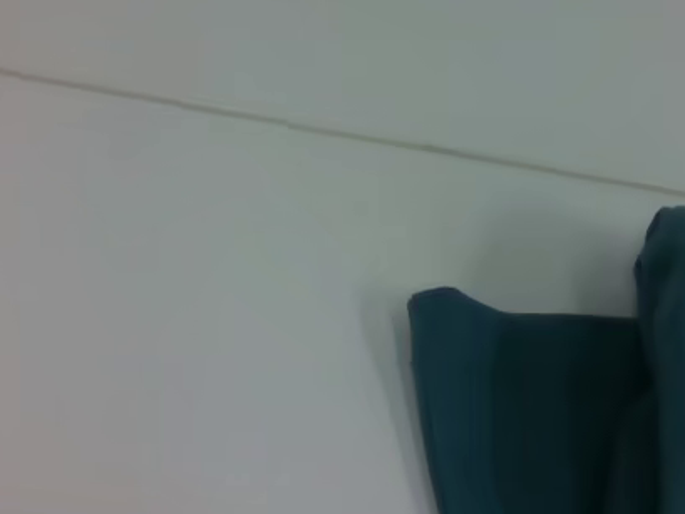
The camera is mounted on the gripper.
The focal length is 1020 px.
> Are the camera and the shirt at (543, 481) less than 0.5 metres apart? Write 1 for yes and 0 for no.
1
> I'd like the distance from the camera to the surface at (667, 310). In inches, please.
Approximately 11.2 inches.
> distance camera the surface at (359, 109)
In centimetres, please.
Its depth is about 31.1 centimetres.
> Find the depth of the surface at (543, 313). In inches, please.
The surface at (543, 313) sits about 11.0 inches away.
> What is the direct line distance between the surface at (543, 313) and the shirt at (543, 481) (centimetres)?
Somewhere around 5.3 centimetres.
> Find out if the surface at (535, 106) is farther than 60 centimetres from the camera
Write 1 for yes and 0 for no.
0
